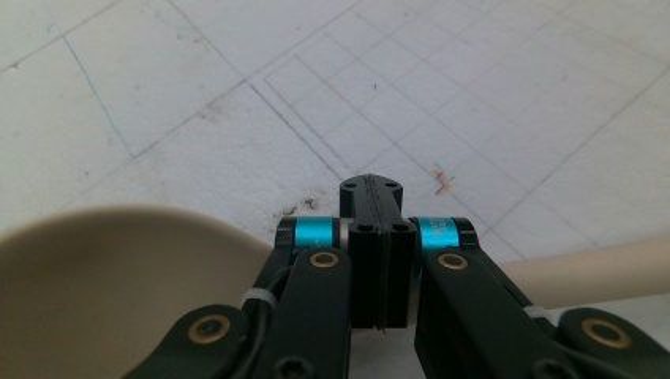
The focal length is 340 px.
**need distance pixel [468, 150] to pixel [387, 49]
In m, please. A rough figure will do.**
0.06

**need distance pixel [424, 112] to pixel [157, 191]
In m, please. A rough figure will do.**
0.12

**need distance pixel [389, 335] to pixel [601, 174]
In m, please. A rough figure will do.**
0.09

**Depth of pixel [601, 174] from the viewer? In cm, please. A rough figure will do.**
12

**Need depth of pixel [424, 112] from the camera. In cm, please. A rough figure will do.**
14

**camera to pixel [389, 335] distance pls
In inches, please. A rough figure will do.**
3

